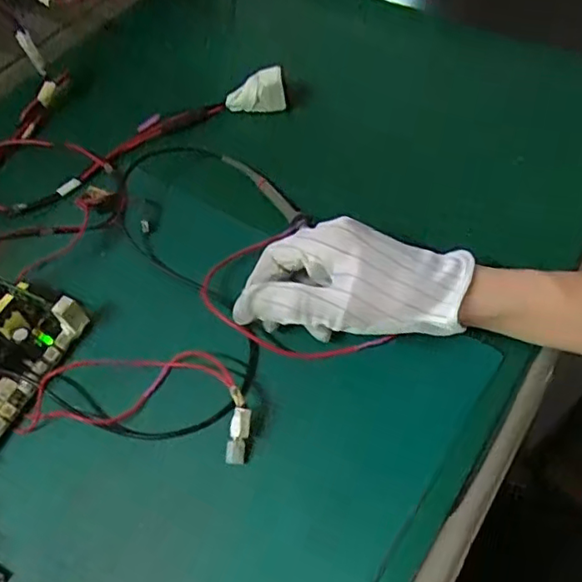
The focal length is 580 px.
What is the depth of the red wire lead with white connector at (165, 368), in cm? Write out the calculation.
Edges: (39, 382), (251, 412)
Real span ≈ 13.5 cm
Apparent span = sqrt((251 - 39)^2 + (412 - 382)^2) = 214 px
Distance from the camera = focal length * real span / apparent span = 580 * 13.5 / 214 = 36.6 cm
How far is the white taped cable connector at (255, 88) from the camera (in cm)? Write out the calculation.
Edges: (224, 103), (286, 103)
Real span ≈ 5.7 cm
Apparent span = 286 - 224 = 62 px
Distance from the camera = focal length * real span / apparent span = 580 * 5.7 / 62 = 53.3 cm
